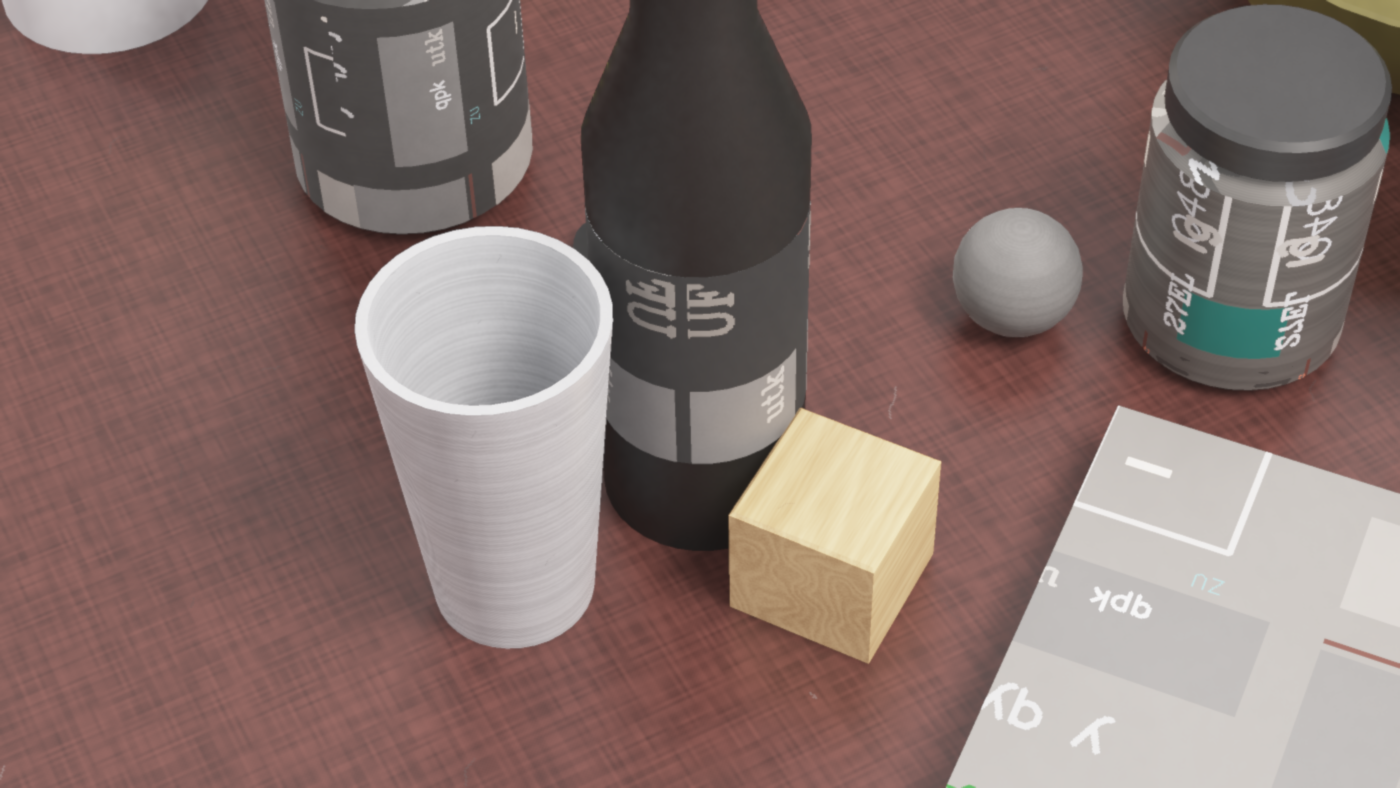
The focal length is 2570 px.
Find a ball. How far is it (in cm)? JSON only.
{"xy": [1017, 272], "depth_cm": 77.3}
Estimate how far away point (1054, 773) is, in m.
0.670
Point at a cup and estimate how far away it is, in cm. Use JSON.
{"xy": [499, 462], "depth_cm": 65.2}
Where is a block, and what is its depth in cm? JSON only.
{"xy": [833, 534], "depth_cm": 69.6}
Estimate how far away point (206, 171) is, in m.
0.857
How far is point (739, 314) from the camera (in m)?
0.675
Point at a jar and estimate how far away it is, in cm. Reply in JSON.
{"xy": [1256, 196], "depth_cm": 72.0}
